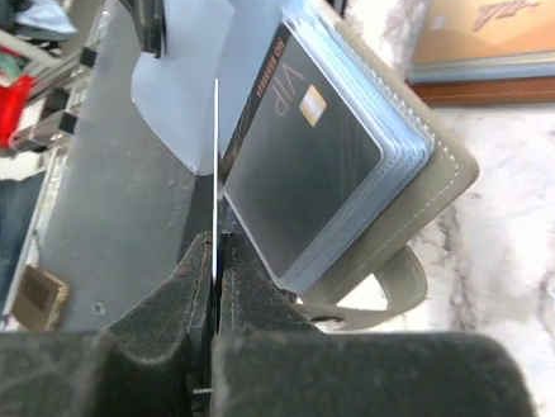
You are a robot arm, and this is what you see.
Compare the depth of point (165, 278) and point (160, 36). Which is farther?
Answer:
point (165, 278)
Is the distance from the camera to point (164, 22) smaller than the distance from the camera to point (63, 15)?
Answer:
yes
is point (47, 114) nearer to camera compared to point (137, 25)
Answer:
no
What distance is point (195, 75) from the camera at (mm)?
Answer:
167
